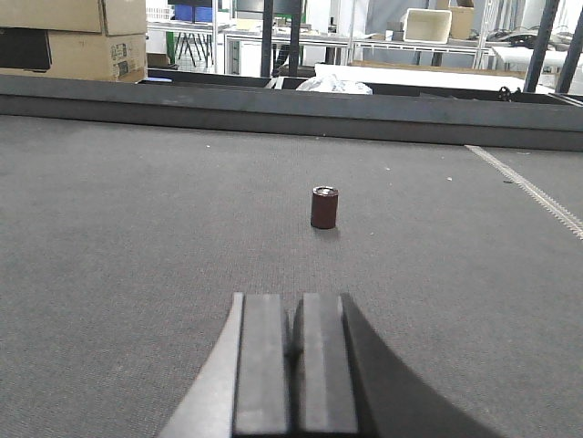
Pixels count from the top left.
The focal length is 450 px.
How much larger is the depth of the point at <13, 260> than that of the point at <102, 321>? Tell me briefly. Approximately 7.5 cm.
If I'm looking through this camera, how far away is the point at <82, 93>? Tell me briefly. Somewhere near 89.7 cm.
Say the depth of the point at <347, 271>. Tell me briefly. Its depth is about 45.1 cm.
What is the distance between the camera and the point at <297, 391>? Tell me briefly. The depth is 8.3 cm.
Depth to the point at <154, 184>, please. Tell me briefly. The point at <154, 184> sits about 63.1 cm away.
Please tell me the depth of the point at <169, 344> as seen from the camera. Tell me briefly. Maybe 33.9 cm.
